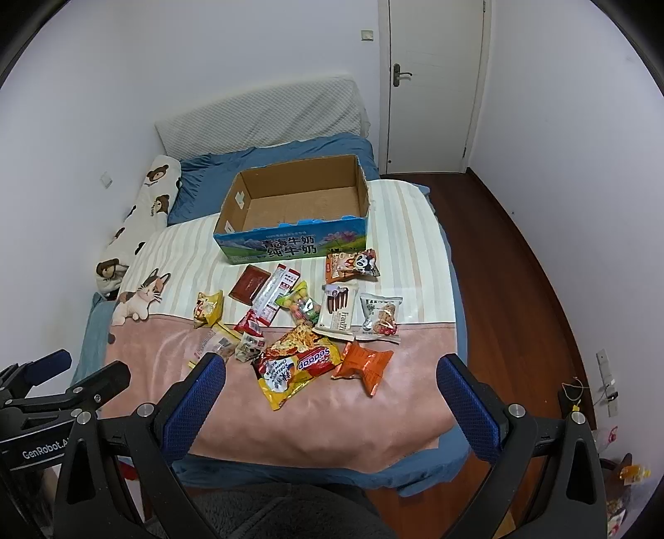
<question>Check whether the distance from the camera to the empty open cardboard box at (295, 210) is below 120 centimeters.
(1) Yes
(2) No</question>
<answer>(1)</answer>
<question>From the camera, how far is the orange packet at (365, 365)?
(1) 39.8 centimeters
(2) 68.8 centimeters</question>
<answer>(1)</answer>
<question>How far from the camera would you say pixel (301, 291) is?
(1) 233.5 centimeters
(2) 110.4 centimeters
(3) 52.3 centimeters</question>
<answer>(3)</answer>
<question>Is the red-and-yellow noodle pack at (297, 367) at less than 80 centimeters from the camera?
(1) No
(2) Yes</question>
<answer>(2)</answer>
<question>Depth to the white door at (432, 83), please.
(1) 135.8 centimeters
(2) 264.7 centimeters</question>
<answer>(1)</answer>
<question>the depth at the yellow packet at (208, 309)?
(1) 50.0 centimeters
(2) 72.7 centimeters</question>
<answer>(1)</answer>
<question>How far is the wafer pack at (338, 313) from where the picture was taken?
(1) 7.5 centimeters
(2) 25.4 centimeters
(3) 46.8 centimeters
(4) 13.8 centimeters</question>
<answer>(3)</answer>
